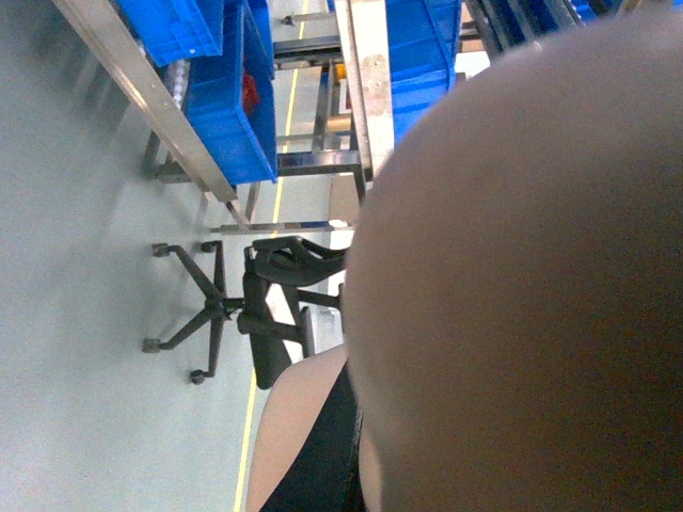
Query: In terms of distance to the camera, which is greater: the point at (391,481) or the point at (635,454)?
a: the point at (635,454)
b: the point at (391,481)
Result: b
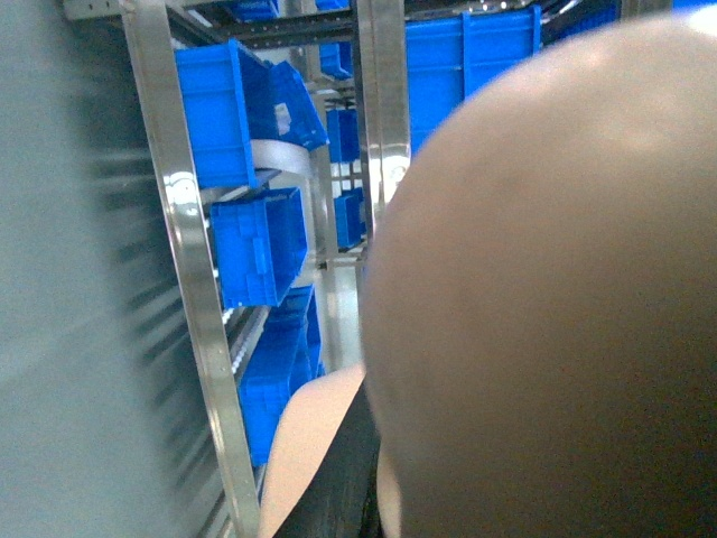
Query: In terms of distance to the camera, which is greater: the point at (496,363) or the point at (208,253)?
a: the point at (208,253)
b: the point at (496,363)
Result: a
